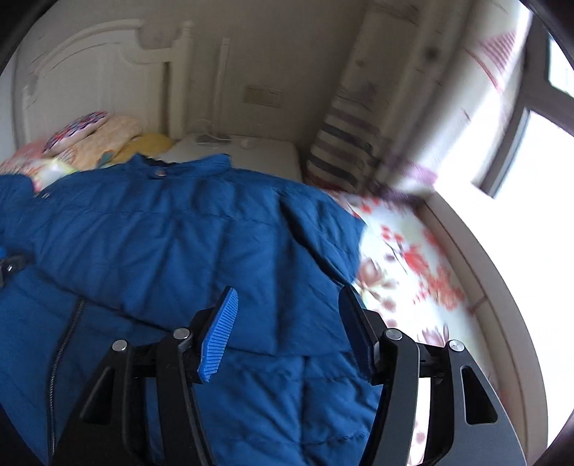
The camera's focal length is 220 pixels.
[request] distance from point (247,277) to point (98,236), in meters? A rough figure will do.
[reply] 0.18m
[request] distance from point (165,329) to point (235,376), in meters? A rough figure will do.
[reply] 0.06m
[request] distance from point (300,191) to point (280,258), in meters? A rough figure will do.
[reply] 0.12m
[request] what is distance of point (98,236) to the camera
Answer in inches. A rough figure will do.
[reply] 7in
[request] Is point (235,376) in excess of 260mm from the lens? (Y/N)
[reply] N
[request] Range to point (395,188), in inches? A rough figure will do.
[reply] 14in
